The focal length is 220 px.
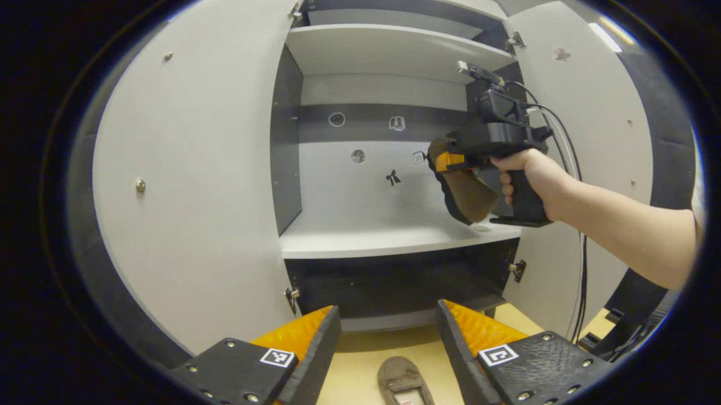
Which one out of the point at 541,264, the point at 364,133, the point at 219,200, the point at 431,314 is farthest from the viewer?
the point at 364,133

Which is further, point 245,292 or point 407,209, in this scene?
point 407,209

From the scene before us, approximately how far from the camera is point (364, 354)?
0.384m

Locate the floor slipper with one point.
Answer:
(407, 390)

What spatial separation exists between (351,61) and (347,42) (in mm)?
87

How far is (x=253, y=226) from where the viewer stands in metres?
0.234

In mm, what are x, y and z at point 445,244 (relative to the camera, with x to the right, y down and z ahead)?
(140, 79, 326)

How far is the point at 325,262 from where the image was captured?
58.5 centimetres

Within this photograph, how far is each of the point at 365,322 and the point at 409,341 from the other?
6.16 inches

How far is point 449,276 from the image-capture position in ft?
1.676

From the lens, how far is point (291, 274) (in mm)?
353

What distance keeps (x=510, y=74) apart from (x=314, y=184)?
583 mm

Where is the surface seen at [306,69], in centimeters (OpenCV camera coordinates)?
(-15.1, -38.6, 43.6)

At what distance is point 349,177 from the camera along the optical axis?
533 millimetres

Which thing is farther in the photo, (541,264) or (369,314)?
(369,314)

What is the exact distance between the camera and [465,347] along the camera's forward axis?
0.075 metres

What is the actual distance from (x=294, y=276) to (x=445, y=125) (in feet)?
1.774

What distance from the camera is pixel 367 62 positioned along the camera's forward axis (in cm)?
41.0
